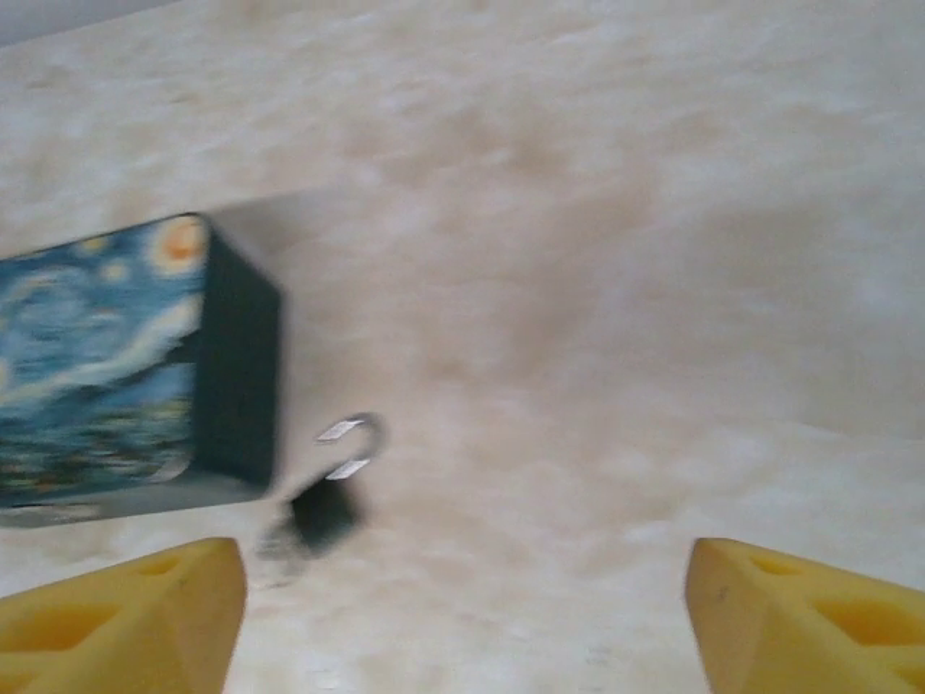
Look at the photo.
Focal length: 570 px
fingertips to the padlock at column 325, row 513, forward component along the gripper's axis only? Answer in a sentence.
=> Counting only the direction the gripper points, the padlock at column 325, row 513 is ahead of the jaw tips by 14 cm.
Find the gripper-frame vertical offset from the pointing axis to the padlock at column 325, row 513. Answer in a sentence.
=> The up/down move of the end effector in its own frame that lines it up with the padlock at column 325, row 513 is 12 cm down.
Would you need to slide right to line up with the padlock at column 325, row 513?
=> No.
